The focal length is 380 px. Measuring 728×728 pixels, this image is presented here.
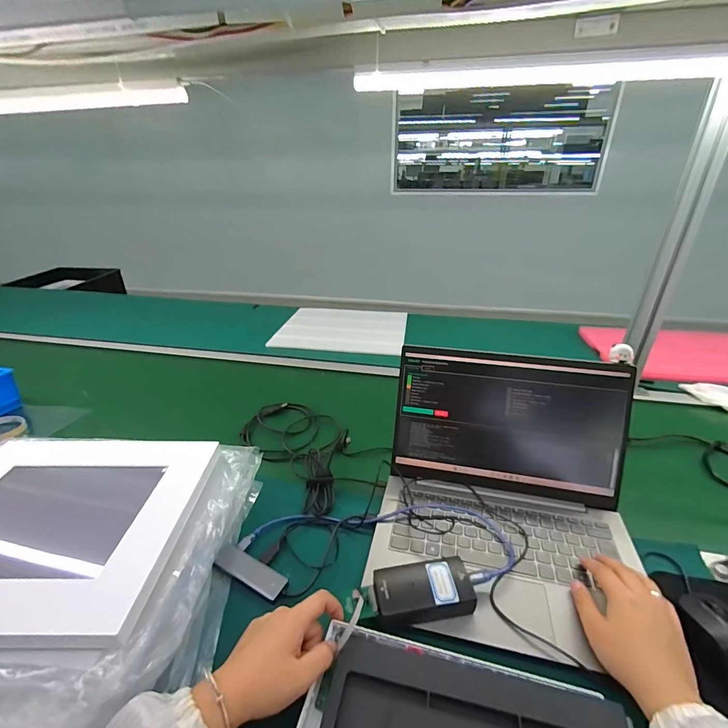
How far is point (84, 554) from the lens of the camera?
1.948 ft

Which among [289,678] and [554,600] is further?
[554,600]

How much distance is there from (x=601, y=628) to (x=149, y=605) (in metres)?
0.45

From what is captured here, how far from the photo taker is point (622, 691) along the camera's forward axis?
0.34 metres

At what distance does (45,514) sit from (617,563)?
2.480 ft

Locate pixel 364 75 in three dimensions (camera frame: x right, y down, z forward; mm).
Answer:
(0, -494, 650)

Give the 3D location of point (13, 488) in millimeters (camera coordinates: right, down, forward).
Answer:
(-472, 168, 510)

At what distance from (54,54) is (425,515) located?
989 mm

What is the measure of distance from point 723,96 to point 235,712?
1.00m

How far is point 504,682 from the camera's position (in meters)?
0.34

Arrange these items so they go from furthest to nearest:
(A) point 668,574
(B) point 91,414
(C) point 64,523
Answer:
(B) point 91,414 > (C) point 64,523 > (A) point 668,574

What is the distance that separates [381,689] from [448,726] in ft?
0.20

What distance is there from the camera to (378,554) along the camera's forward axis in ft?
1.57

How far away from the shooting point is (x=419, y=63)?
63.7cm

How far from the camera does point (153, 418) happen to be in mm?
980

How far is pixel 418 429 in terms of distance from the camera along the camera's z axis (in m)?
0.59

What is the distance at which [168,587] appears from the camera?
394mm

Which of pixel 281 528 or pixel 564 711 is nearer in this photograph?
pixel 564 711

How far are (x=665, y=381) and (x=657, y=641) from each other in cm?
73.4

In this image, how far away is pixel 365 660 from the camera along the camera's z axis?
361 millimetres

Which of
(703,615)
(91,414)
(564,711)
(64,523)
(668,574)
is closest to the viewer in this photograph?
(564,711)

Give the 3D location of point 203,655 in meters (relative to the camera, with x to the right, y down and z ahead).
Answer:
(-0.168, 0.305, 0.397)

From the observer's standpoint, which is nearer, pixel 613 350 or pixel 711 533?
pixel 613 350
